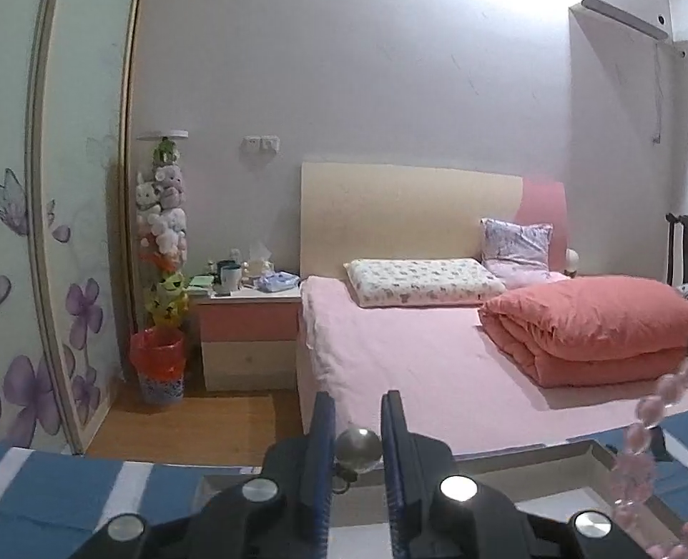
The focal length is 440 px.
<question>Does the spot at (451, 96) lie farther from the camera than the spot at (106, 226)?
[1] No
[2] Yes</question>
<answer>[2] Yes</answer>
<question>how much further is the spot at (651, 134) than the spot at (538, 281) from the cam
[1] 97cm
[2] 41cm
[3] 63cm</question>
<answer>[2] 41cm</answer>
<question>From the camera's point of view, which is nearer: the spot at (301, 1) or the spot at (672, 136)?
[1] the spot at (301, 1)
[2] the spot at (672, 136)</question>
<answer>[1] the spot at (301, 1)</answer>
